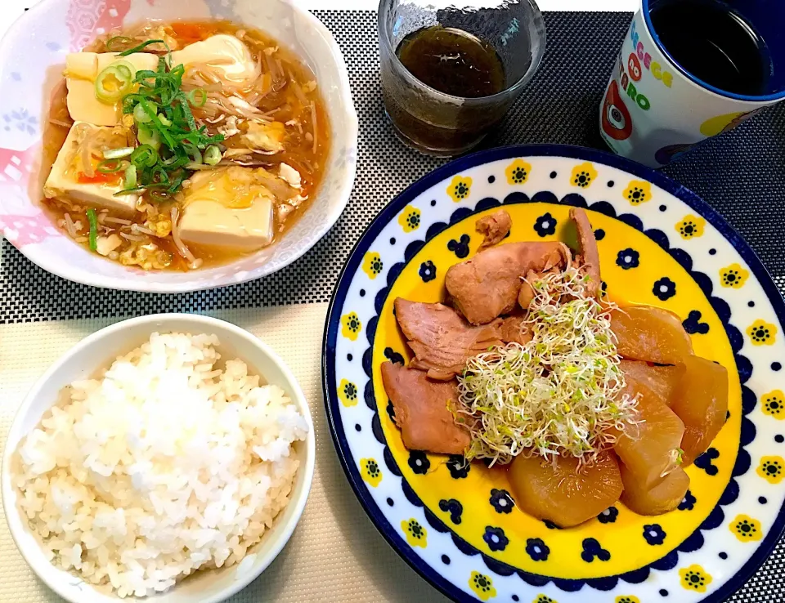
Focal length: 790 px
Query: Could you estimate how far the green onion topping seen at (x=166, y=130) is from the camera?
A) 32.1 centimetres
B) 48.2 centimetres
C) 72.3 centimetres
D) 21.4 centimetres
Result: A
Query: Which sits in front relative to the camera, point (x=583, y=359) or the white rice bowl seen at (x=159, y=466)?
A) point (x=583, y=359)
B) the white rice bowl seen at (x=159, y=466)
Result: B
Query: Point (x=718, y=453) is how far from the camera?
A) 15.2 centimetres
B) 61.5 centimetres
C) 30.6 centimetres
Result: C
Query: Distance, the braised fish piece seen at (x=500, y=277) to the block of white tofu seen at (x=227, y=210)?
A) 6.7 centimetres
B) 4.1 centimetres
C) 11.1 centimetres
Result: C
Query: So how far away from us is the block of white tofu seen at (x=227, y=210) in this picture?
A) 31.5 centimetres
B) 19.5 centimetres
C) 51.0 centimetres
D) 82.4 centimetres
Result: A
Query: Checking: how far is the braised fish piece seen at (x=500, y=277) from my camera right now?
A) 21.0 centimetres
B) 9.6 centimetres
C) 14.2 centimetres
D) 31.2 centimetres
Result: D
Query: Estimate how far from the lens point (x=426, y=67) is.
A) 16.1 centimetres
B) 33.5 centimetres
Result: B
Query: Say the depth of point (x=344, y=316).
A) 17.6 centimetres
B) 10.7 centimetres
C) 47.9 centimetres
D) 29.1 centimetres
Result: D
